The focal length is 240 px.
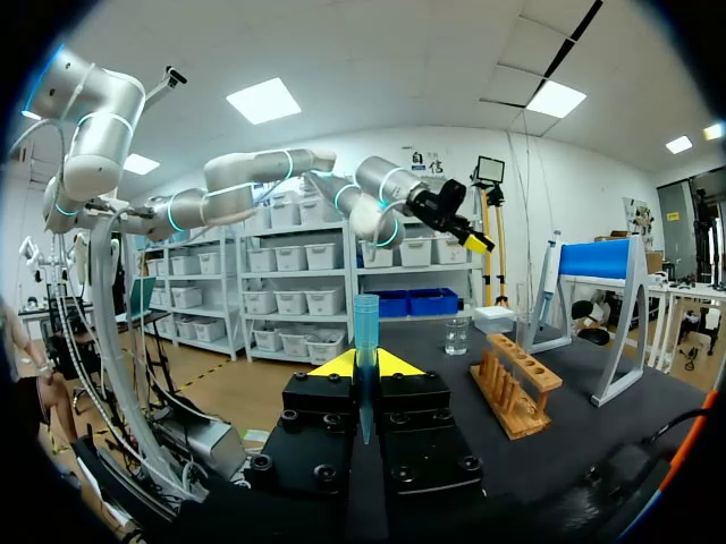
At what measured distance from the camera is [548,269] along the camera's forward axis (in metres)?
0.426

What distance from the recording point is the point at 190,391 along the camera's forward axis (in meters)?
1.389

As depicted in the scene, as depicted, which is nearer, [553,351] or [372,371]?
[372,371]

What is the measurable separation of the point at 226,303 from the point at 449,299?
87.12 inches

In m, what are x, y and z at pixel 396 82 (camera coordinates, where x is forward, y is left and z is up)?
(1.748, -0.265, 1.704)

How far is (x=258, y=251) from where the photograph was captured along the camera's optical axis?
2243 millimetres

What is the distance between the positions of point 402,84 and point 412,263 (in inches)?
66.96

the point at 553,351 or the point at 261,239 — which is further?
the point at 261,239

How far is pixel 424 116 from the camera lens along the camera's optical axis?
7.571 ft

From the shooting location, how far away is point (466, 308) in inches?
78.77

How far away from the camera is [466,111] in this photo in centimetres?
212.9

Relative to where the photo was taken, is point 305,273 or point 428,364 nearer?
point 428,364

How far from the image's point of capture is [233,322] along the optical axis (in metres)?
2.477

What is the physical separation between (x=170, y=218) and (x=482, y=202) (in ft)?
6.775

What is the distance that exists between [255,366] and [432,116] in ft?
10.996

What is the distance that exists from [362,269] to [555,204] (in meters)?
2.612

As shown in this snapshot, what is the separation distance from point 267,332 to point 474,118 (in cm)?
333.0

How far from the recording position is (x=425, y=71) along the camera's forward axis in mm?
1567

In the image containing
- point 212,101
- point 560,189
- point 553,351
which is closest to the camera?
point 553,351

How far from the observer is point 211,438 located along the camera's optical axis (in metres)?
0.593

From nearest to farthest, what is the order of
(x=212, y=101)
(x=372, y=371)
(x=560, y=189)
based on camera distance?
(x=372, y=371) < (x=212, y=101) < (x=560, y=189)

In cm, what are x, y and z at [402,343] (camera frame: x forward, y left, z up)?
(69.6, -10.4, -24.1)

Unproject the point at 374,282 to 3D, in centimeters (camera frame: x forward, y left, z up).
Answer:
(260.6, -7.4, -19.7)
